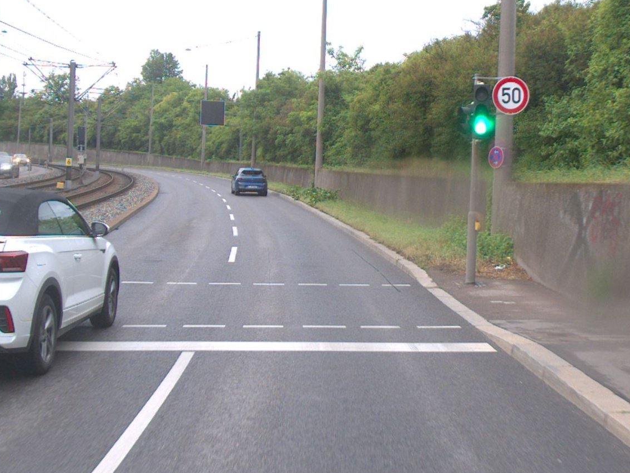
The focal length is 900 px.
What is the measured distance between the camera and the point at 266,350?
8.86 metres

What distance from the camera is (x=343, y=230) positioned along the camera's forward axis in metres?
26.0

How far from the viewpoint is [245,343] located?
9.31 m

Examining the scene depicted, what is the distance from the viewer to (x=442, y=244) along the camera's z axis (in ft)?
61.8

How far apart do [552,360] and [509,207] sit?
9743 mm

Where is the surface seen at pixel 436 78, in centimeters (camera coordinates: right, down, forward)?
(337, -418, 2469)

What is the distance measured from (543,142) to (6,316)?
50.3 feet

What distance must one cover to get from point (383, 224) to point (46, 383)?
58.5ft

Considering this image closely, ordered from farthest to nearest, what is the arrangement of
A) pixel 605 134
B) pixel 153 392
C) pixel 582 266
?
pixel 605 134 > pixel 582 266 > pixel 153 392

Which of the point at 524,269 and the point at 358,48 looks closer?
the point at 524,269

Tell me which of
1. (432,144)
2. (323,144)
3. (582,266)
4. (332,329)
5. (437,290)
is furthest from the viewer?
(323,144)

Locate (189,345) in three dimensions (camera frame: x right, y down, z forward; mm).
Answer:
(-1259, 1051, 9173)

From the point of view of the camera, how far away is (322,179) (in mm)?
44751

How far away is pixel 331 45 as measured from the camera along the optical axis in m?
48.8

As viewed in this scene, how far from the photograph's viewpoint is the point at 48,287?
769 centimetres

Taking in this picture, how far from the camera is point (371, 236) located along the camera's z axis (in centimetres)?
2297

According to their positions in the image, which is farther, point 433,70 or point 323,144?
point 323,144

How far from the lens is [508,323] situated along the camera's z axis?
1081 centimetres

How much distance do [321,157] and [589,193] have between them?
34.3 meters

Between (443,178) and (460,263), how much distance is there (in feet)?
22.6

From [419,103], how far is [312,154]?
92.3 feet

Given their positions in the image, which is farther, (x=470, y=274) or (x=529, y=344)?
(x=470, y=274)

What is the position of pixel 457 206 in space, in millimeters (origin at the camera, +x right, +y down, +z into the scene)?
(3440, -694, 21526)
